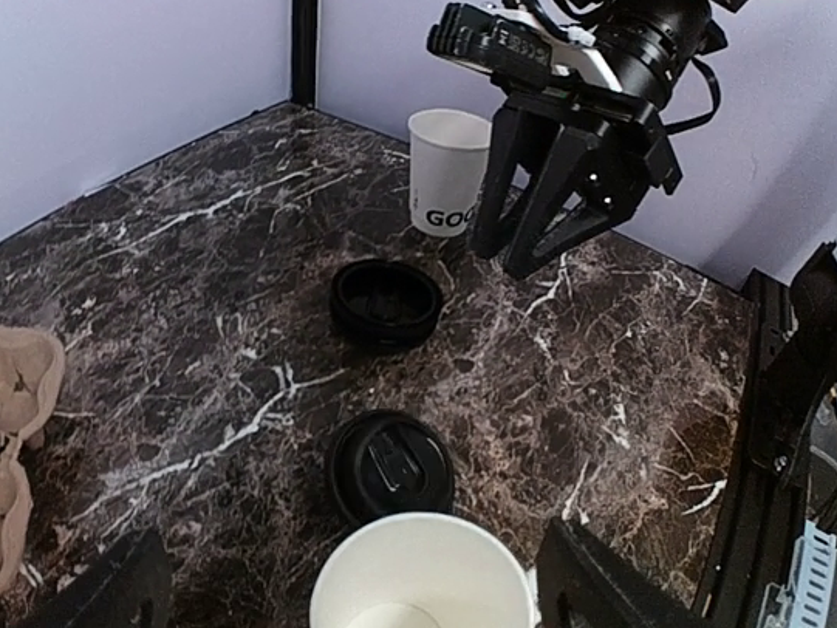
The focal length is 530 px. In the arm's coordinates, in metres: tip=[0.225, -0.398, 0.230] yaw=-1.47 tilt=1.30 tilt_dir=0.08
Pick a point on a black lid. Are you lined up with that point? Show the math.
Black lid: pixel (384, 305)
Spot straight below the gripper: below the image
Gap right in the image ≈ 0.042 m
Gap up in the image ≈ 0.282 m
Image right, in the arm's axes = (cos(yaw), sin(yaw)) = (cos(-1.47), sin(-1.47)) = (0.101, -0.995)
Image up, in the arm's axes = (-sin(yaw), cos(yaw)) = (0.995, 0.101)
Move = gap right × image right + gap up × image up = 0.042 × (0.101, -0.995) + 0.282 × (0.995, 0.101) = (0.285, -0.013) m
Target = tip + move = (0.225, -0.398) + (0.285, -0.013) = (0.510, -0.411) m
Distance to move = √(0.285² + (-0.013)²) = 0.285 m
Lined up (within 0.02 m)? 0.285 ≥ 0.02, so no
